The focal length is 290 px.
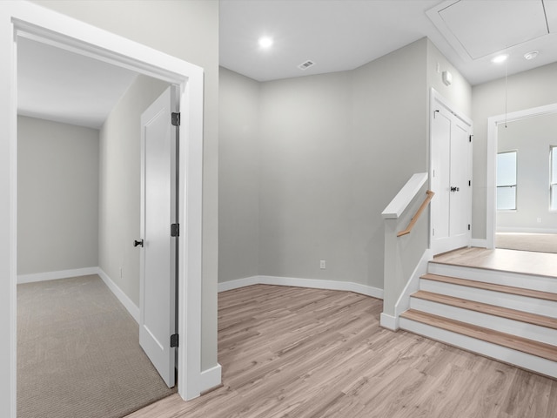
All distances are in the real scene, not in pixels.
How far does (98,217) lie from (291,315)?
4.29m

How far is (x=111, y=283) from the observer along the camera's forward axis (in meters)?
4.32

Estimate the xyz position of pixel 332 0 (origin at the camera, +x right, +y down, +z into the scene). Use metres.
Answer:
(0.50, -1.91, 2.61)

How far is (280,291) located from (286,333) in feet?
4.27

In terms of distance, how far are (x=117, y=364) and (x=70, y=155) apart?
439 cm

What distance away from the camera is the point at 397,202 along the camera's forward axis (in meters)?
2.84

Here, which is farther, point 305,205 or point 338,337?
point 305,205

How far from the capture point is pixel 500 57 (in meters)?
3.55

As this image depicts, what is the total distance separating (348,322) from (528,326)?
1462 millimetres

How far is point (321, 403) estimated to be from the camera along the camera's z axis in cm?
175

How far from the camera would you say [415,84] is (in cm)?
326

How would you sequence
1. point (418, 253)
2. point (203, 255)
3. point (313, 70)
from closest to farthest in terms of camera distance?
point (203, 255), point (418, 253), point (313, 70)

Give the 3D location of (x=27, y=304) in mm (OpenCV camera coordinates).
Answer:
(-3226, 1224, 3664)

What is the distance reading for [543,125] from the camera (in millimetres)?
7246

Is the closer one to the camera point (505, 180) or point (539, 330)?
point (539, 330)

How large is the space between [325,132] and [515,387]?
3.28 m

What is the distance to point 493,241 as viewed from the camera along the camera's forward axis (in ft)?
13.9

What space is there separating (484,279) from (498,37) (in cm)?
262

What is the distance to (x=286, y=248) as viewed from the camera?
4.25 meters

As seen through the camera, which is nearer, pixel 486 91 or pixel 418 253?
pixel 418 253

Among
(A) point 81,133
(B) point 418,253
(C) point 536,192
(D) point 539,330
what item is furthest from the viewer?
(C) point 536,192

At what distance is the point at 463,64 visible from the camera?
3.76m

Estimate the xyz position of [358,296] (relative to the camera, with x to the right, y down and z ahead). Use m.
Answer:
(1.05, 1.15, 3.75)
